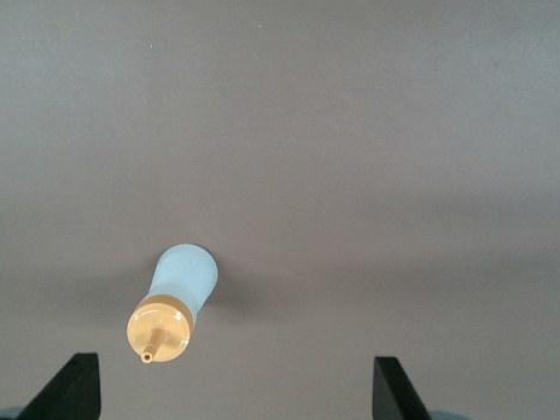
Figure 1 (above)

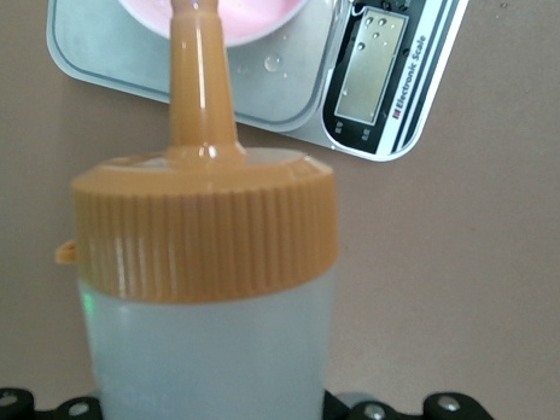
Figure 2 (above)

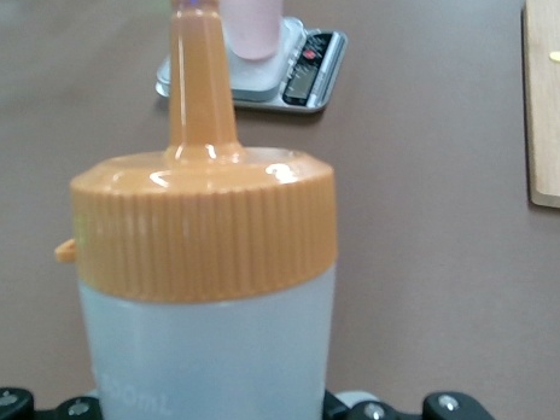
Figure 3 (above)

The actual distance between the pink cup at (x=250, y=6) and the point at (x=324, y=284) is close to 0.410 m.
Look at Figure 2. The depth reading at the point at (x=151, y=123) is 0.280 m.
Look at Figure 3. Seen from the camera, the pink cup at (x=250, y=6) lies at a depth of 0.458 m.
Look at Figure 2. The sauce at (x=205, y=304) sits 0.071 m from the camera.
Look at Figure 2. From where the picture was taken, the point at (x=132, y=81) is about 0.237 m away.
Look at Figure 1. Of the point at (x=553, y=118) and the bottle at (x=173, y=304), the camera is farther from the point at (x=553, y=118).
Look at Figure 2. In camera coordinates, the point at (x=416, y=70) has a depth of 0.229 m.
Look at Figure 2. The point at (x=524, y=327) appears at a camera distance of 0.283 m.
